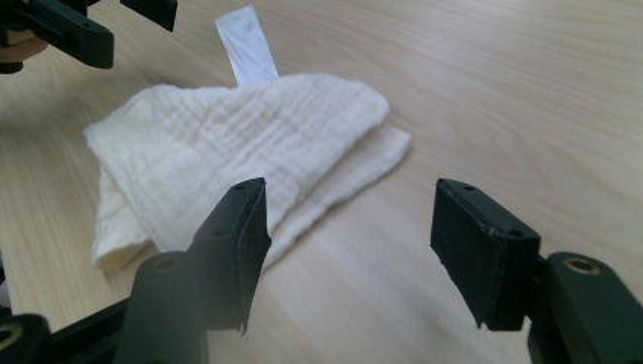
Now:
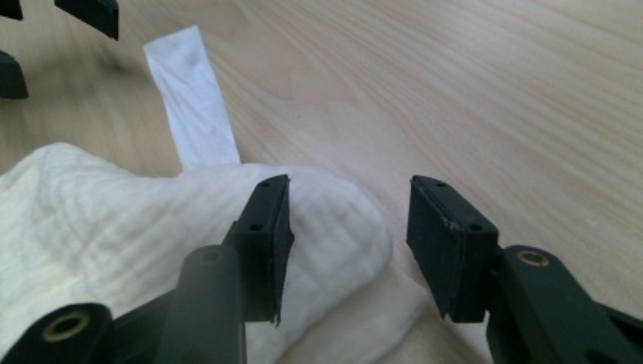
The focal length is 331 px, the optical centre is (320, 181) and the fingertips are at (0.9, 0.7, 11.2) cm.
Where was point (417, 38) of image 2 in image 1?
[391, 21]
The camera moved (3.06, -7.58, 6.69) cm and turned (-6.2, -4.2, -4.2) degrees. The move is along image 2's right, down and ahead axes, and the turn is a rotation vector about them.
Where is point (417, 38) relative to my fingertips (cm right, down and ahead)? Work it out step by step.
Match in image 1: (391, 21)
Lens distortion: small
Corrected for the turn = (391, 21) rotated by (6.2, 4.2, 4.2) degrees = (436, -23)
Disparity in y = -23 - 38 = -61 px
Pixels from centre = -23 - 181 = -204 px
Depth = (focal length * move down - pixels from centre * move ahead) / disparity = (331 * (-7.58) - (-204) * 6.69) / (-61) = (-2508.98 - (-1364.76)) / (-61) = -1144.22 / (-61) = 18.8 cm
Right of the camera = (x - centre x) * depth / focal length = (417 - 320) * 18.8 / 331 = 5.5 cm
Down from the camera = (y - centre y) * depth / focal length = (38 - 181) * 18.8 / 331 = -8.1 cm
Offset = (right, down, depth) - fingertips = (5.5, -8.1, 18.8) - (0.9, 0.7, 11.2) = (4.6, -8.8, 7.6) cm
Between the fingers? no
